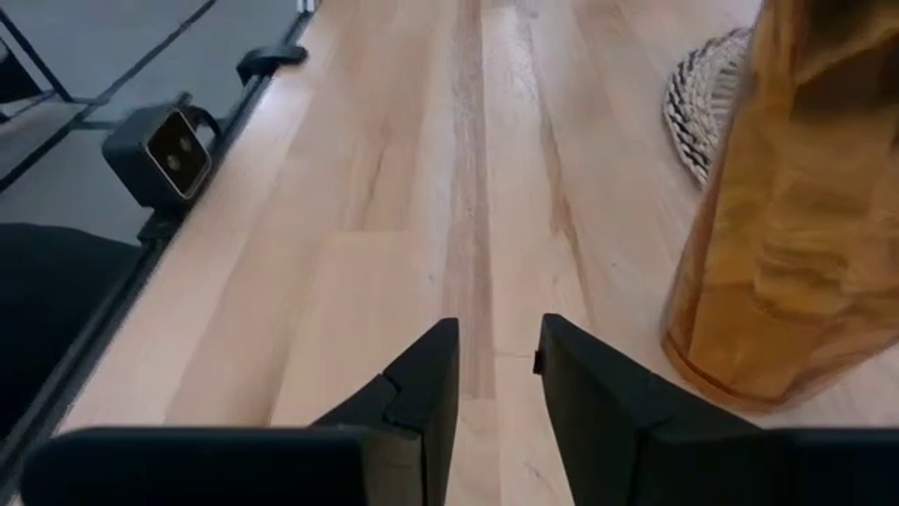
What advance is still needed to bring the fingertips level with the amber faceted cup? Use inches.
1.2 inches
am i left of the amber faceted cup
yes
